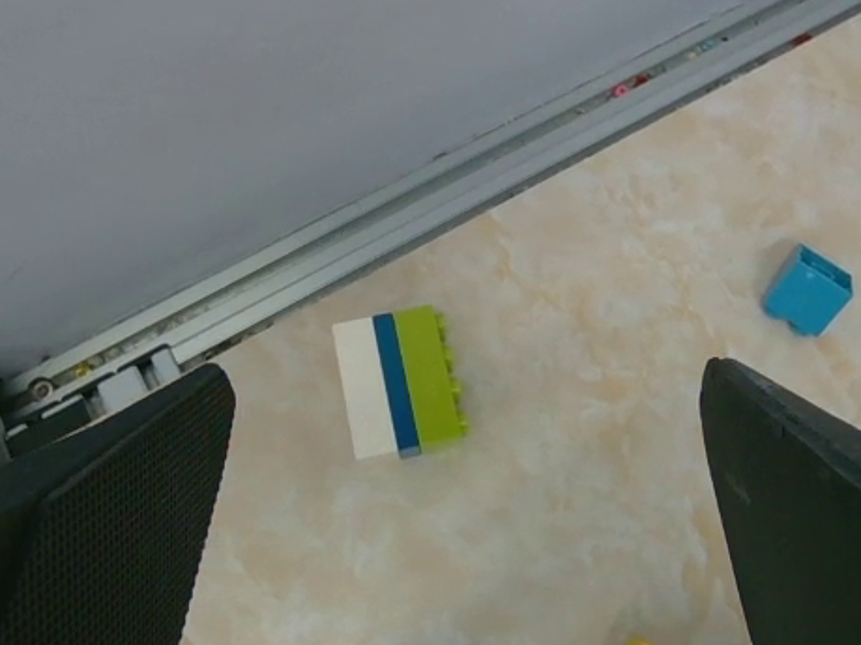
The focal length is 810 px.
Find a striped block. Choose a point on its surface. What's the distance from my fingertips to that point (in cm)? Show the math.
Where the fingertips would meet: at (466, 380), depth ≈ 14.9 cm
Striped block: at (403, 382), depth ≈ 36.7 cm
Forward = object depth − fingertip depth = 36.7 − 14.9 = 21.8 cm
Right of the fingertips ≈ -2.8 cm
Down from the fingertips ≈ 2.9 cm
Total distance = √(forward² + right² + down²) = √(21.8² + (-2.8)² + 2.9²) = 22.2 cm
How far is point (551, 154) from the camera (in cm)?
46.4
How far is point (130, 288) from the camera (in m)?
0.429
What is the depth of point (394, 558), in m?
0.371
